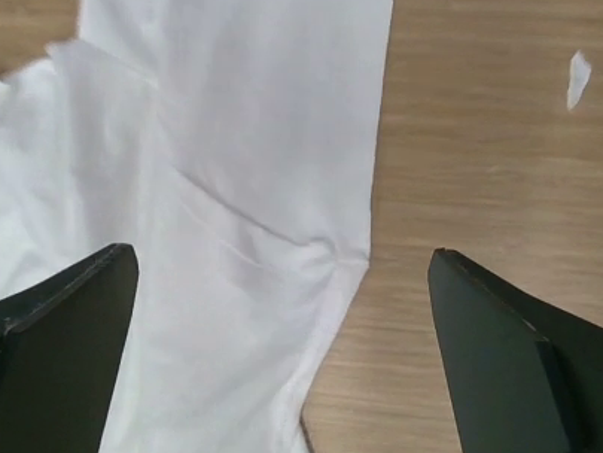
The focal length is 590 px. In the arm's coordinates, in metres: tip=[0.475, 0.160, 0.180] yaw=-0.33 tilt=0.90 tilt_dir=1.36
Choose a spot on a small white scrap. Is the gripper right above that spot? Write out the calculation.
Small white scrap: pixel (579, 72)
Going straight down, the gripper lands at: (332, 232)
Gap right in the picture ≈ 0.125 m
Gap up in the picture ≈ 0.082 m
Picture right, in the arm's axes = (cos(yaw), sin(yaw)) = (cos(-0.33), sin(-0.33)) = (0.946, -0.324)
Picture up, in the arm's axes = (-sin(yaw), cos(yaw)) = (0.324, 0.946)
Move = gap right × picture right + gap up × picture up = 0.125 × (0.946, -0.324) + 0.082 × (0.324, 0.946) = (0.145, 0.037) m
New position = tip + move = (0.475, 0.160) + (0.145, 0.037) = (0.620, 0.197) m
Distance to move = √(0.145² + 0.037²) = 0.150 m
Lined up (within 0.02 m)? 0.150 ≥ 0.02, so no
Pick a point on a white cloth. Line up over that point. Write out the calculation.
White cloth: pixel (200, 131)
Going straight down, the gripper lands at: (332, 232)
Gap right in the picture ≈ -0.072 m
Gap up in the picture ≈ 0.053 m
Picture right, in the arm's axes = (cos(yaw), sin(yaw)) = (cos(-0.33), sin(-0.33)) = (0.946, -0.324)
Picture up, in the arm's axes = (-sin(yaw), cos(yaw)) = (0.324, 0.946)
Move = gap right × picture right + gap up × picture up = -0.072 × (0.946, -0.324) + 0.053 × (0.324, 0.946) = (-0.051, 0.073) m
New position = tip + move = (0.475, 0.160) + (-0.051, 0.073) = (0.424, 0.233) m
Distance to move = √((-0.051)² + 0.073²) = 0.089 m
Lined up already (within 0.02 m)? 0.089 ≥ 0.02, so no
